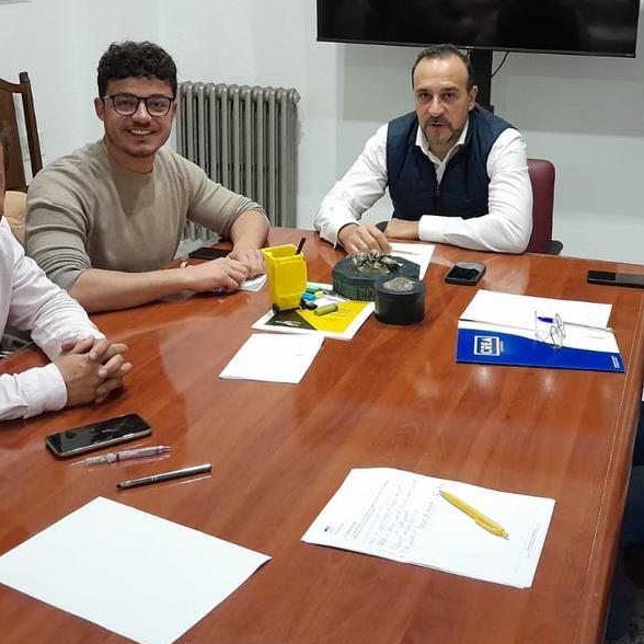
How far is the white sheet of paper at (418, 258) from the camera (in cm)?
243.9
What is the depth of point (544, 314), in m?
2.05
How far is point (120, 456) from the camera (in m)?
1.41
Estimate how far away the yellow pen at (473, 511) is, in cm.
126.5
